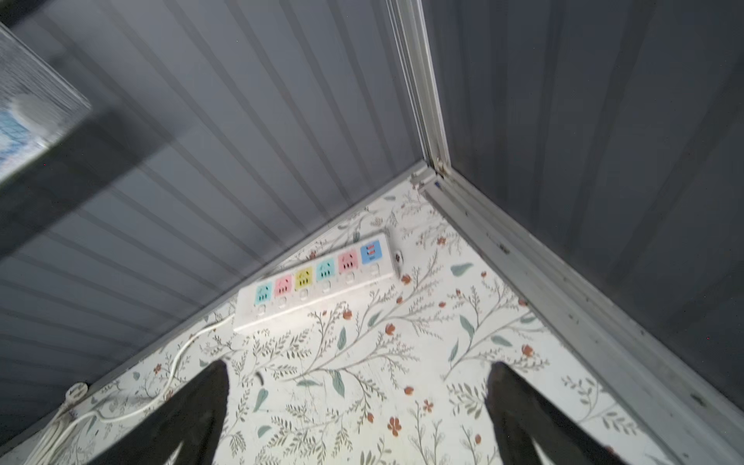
The object referred to as the white power strip is roughly 0.296 meters long.
